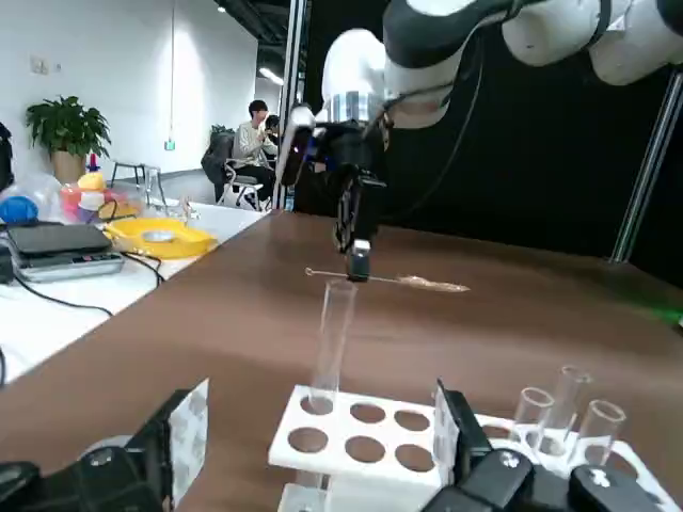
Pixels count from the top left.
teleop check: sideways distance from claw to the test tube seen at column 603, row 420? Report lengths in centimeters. right 13.6 cm
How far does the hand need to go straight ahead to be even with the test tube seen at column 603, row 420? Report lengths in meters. 0.045 m
